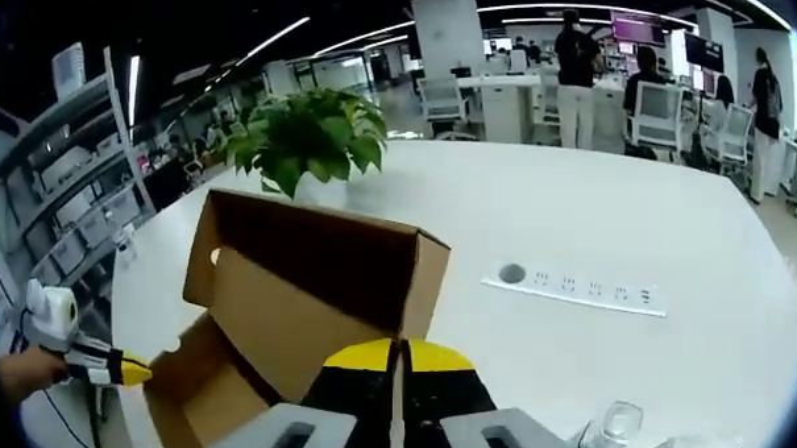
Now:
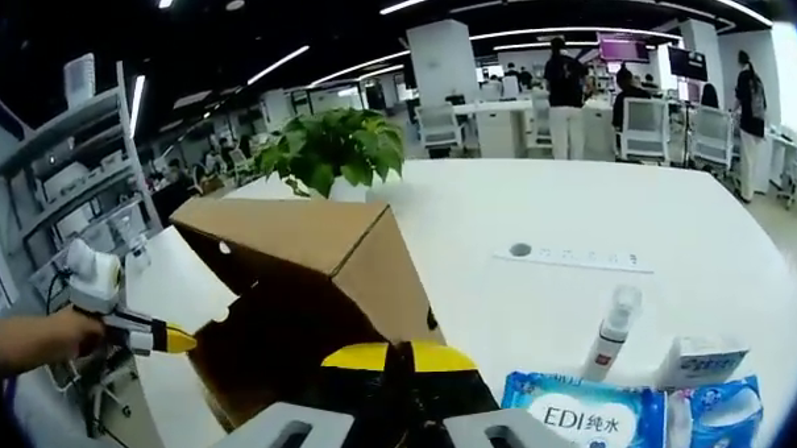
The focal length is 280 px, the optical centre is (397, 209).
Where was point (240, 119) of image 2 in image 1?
[242, 91]
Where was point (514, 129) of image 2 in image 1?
[520, 105]
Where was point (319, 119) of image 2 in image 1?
[284, 106]
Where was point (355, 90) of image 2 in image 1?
[359, 60]
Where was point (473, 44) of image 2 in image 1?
[481, 16]
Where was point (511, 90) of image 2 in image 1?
[519, 64]
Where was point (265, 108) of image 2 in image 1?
[267, 79]
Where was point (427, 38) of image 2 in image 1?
[432, 9]
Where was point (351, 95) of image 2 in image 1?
[355, 65]
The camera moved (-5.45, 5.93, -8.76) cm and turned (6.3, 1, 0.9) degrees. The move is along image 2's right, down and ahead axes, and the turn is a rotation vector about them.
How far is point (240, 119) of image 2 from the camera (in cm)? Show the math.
Same point in image 1: (242, 91)
Lens distortion: too large to triangulate
Estimated depth ≈ 528.9 cm
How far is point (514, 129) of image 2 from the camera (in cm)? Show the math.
Same point in image 1: (520, 105)
Lens distortion: too large to triangulate
Estimated depth ≈ 283.3 cm
